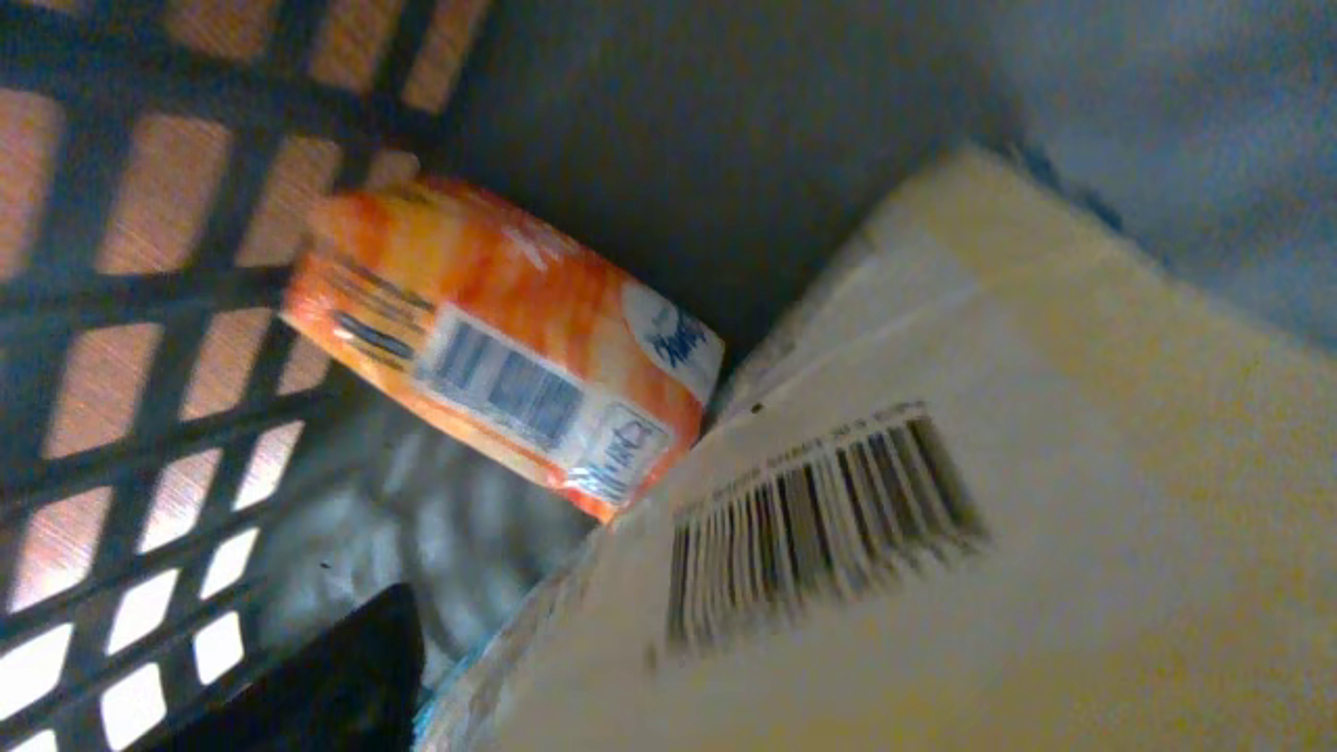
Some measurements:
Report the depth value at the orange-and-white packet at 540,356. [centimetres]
roughly 12 cm
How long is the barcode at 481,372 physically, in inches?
roughly 1 in
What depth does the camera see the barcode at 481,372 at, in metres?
roughly 0.12 m
